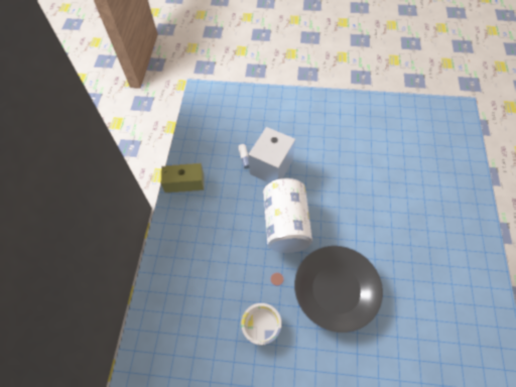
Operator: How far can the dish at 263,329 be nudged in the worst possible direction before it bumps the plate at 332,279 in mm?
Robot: 35 mm
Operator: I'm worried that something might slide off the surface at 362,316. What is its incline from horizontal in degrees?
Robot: 31 degrees
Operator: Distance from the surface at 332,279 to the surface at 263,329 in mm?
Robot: 140 mm
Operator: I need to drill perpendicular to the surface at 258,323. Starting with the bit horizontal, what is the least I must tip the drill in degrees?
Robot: 90 degrees
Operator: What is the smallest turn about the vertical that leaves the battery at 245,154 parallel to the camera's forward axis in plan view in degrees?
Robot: 11 degrees
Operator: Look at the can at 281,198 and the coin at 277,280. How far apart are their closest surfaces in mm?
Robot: 35 mm
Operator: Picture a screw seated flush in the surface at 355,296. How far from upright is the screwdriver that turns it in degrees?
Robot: 2 degrees
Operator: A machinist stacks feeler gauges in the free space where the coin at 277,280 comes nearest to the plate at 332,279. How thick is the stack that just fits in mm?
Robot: 26 mm
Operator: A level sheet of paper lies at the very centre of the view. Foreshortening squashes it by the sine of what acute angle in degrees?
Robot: 61 degrees
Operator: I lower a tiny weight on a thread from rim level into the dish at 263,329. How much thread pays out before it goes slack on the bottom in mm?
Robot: 16 mm
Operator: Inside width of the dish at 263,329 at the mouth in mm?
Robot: 54 mm
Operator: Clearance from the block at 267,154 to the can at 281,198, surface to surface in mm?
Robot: 24 mm
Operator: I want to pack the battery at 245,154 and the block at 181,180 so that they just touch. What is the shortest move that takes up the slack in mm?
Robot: 77 mm
